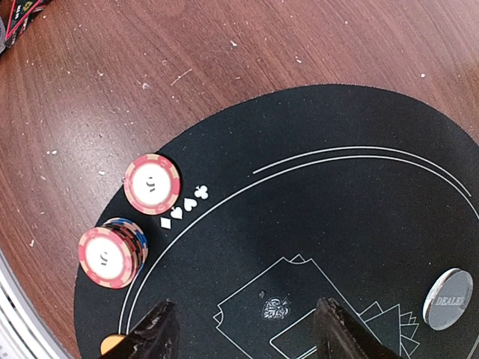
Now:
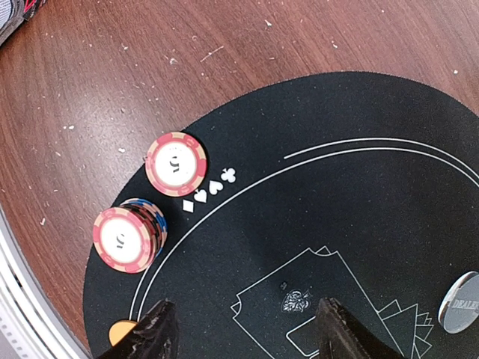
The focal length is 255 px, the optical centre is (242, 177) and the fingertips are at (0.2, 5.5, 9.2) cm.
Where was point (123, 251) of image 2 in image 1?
[107, 268]
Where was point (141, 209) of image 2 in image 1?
[122, 228]
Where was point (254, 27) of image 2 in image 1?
[220, 48]
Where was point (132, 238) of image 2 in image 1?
[115, 255]
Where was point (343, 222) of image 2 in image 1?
[315, 230]
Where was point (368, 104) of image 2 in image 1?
[333, 115]
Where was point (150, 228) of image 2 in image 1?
[131, 245]
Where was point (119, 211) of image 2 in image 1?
[101, 230]
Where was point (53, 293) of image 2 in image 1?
[45, 312]
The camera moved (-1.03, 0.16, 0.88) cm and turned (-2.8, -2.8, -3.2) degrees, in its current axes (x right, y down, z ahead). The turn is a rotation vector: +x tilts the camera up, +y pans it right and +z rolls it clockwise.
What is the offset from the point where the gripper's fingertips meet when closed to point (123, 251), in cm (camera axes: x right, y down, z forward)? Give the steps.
Match in image 1: (107, 268)
Lens distortion: too large to triangulate
Depth ~ 13.2 cm
Right of the camera ~ -6.9 cm
Down from the camera ~ 4.3 cm
Offset = (right, down, depth) - fingertips = (-6.9, 4.3, 13.2) - (0.2, 5.5, 9.2) = (-7.1, -1.2, 4.0) cm
Would the fingertips close on that exact spot? no
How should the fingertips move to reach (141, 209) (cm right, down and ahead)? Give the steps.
Match in image 1: (122, 228)
Lens distortion: too large to triangulate
Depth ~ 14.2 cm
Right of the camera ~ -6.0 cm
Down from the camera ~ 1.9 cm
Offset = (right, down, depth) - fingertips = (-6.0, 1.9, 14.2) - (0.2, 5.5, 9.2) = (-6.2, -3.6, 5.0) cm
Would the fingertips close on that exact spot? no
